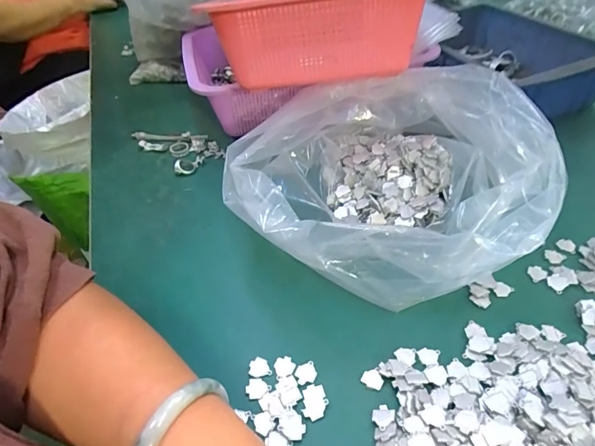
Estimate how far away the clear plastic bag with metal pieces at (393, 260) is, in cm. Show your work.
Endpoints: (221, 183), (568, 183)
True span ≈ 30.6 cm
Span in pixels = 568 − 221 = 347 px
Focal length ≈ 410 px
Distance from the camera = focal length × true span / span in pixels = 410 × 30.6 / 347 = 36.2 cm
